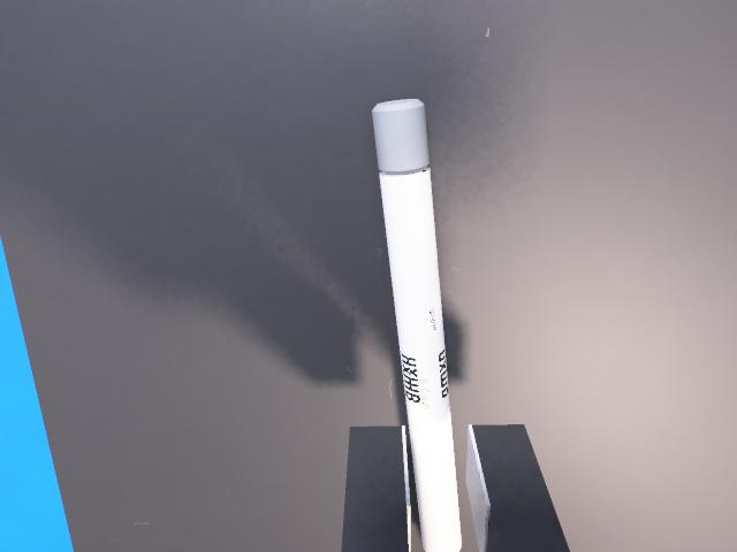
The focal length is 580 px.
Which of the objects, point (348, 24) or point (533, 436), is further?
point (533, 436)

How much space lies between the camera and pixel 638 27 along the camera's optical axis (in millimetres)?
105

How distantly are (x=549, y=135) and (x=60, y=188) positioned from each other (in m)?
0.099

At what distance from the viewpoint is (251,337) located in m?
0.130

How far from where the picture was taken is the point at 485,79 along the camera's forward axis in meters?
0.109

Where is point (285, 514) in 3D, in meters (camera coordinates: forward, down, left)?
(0.149, 0.061, 0.021)

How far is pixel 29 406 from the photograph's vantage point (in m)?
0.139

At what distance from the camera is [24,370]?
136 millimetres

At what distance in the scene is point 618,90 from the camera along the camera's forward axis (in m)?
0.109

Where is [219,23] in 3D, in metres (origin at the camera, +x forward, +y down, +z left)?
(0.106, -0.046, 0.027)

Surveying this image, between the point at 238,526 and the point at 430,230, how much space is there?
0.095m

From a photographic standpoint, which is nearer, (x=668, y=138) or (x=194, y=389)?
(x=668, y=138)

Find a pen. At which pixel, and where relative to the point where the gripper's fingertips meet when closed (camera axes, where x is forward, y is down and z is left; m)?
(418, 314), offset (0.000, -0.028, 0.003)

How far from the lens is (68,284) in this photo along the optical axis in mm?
126

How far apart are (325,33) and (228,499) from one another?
0.113 meters

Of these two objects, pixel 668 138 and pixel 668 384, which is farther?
pixel 668 384

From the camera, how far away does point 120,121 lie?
113mm

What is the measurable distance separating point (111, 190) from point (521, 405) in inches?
4.01
